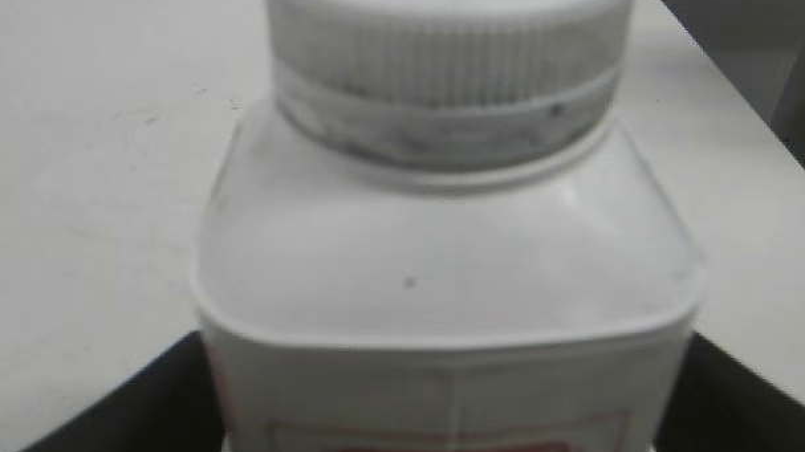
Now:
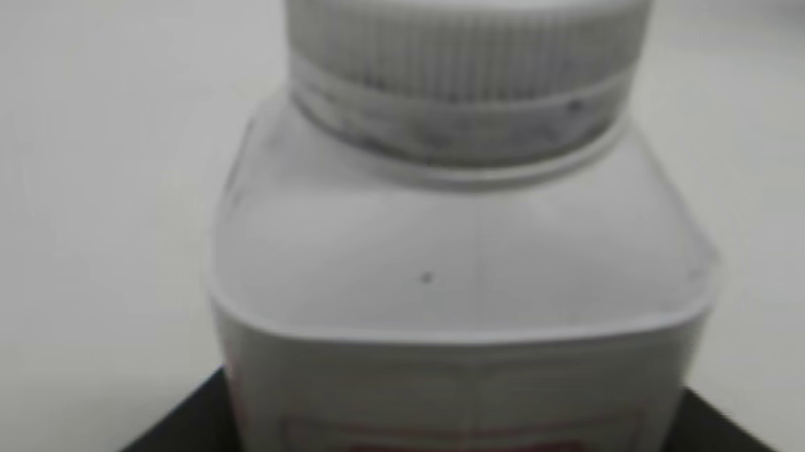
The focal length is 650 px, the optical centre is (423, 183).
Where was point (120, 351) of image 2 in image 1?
out of view
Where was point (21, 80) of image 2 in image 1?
out of view
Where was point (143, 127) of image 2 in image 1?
out of view
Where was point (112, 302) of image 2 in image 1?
out of view
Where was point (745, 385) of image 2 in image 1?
out of view
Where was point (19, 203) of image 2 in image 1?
out of view
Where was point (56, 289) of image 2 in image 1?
out of view
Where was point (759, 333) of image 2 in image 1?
out of view
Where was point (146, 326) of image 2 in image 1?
out of view
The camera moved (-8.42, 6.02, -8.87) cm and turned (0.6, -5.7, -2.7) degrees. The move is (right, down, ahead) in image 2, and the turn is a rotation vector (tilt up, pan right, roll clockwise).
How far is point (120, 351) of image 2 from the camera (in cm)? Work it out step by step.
In image 1: out of view, so can't triangulate
Depth: about 17.5 cm
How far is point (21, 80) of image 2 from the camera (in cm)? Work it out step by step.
In image 1: out of view, so can't triangulate
Depth: about 30.6 cm
